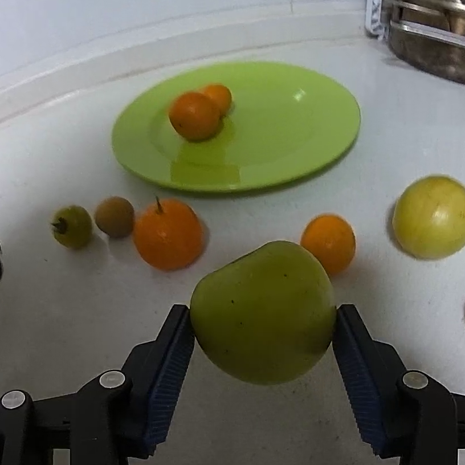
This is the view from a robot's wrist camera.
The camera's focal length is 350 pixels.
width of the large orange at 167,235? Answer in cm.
~4.0 centimeters
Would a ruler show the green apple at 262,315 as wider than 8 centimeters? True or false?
false
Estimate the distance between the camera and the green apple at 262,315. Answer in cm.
~9.7 centimeters
